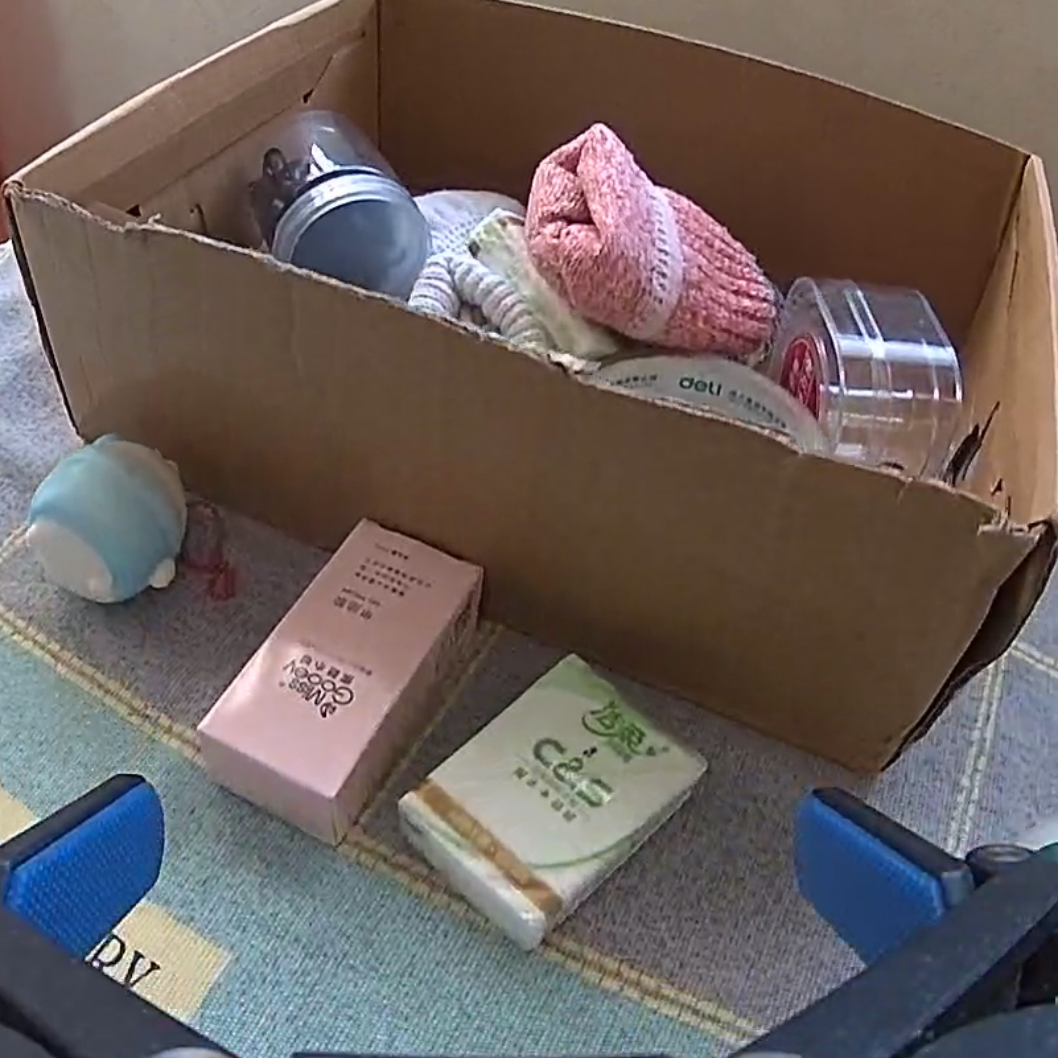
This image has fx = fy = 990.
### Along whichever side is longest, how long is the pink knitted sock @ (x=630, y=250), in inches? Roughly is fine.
About 4 inches, I think.

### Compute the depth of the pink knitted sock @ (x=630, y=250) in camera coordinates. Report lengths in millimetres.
I'd estimate 271 millimetres.

